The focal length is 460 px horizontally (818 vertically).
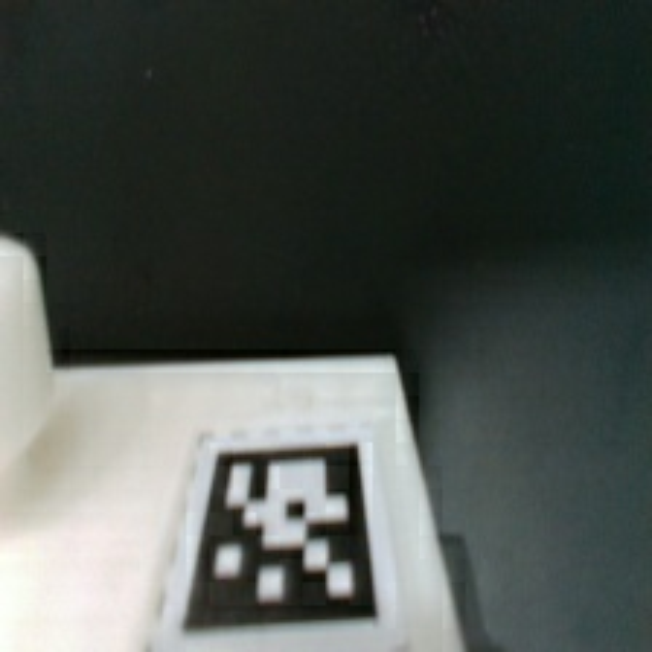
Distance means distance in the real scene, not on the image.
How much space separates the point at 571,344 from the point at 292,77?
0.061 meters

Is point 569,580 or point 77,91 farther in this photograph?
point 569,580

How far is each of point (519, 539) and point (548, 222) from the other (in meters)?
0.039

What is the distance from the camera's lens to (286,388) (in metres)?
0.085

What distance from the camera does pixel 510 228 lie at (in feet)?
0.282

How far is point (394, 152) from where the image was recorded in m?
0.082

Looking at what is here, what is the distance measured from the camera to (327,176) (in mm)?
83

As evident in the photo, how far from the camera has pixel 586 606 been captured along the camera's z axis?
103 mm

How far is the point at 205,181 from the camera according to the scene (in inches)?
3.22

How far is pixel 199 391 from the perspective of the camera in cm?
8.6

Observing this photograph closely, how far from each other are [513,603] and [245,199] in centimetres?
7.5

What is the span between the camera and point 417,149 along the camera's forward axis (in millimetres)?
83

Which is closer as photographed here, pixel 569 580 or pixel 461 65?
pixel 461 65

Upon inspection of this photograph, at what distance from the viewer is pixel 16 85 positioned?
3.05 inches

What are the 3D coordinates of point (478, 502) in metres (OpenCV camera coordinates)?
(0.031, 0.021, 0.096)

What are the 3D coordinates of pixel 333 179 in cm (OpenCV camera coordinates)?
(0.0, -1.4, 8.3)

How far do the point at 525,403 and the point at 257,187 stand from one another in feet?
0.190

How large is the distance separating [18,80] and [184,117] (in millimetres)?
28

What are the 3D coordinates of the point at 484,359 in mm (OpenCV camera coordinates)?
(30, 4, 91)
